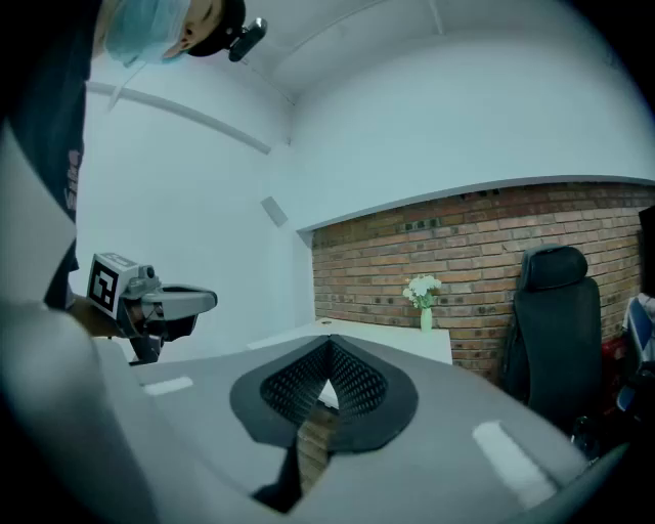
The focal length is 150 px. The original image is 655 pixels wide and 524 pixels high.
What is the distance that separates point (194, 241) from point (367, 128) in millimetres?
1223

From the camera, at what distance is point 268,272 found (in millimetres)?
1037

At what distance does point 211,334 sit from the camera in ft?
2.329

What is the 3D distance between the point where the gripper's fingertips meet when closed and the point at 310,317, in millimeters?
1094

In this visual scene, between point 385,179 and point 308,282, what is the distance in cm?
85.2

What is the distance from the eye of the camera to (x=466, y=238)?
596mm

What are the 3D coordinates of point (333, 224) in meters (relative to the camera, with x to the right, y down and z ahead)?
(0.027, -0.263, 1.089)

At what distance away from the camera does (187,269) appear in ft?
2.187

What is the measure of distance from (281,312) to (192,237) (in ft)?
2.481

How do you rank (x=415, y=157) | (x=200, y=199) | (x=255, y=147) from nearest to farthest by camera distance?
(x=415, y=157) < (x=200, y=199) < (x=255, y=147)

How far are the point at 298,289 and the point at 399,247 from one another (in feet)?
2.364

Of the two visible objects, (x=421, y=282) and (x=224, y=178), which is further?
(x=224, y=178)

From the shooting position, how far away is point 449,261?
644mm

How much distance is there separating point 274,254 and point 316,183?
583 mm

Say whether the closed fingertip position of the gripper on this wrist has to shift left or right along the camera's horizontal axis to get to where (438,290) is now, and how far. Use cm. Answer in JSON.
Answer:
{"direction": "right", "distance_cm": 55.3}

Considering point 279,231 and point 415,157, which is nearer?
point 415,157

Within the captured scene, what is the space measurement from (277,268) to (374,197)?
2.627 feet

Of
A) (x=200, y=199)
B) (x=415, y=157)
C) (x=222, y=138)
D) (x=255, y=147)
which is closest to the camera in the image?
(x=415, y=157)

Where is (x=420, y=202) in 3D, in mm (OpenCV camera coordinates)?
(493, -321, 736)

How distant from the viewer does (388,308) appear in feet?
2.702

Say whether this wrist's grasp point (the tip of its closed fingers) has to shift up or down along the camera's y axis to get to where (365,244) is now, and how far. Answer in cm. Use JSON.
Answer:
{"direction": "up", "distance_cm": 15.8}

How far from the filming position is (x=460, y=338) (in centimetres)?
57.8

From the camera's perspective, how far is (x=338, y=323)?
36.66 inches

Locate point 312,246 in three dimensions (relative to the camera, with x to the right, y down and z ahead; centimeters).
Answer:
(-13.1, -11.8, 119.9)

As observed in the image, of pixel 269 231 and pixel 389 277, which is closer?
pixel 389 277

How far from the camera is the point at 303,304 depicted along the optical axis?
3.579ft

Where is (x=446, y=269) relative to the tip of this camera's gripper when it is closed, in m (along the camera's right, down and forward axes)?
(0.585, -0.011, 0.545)
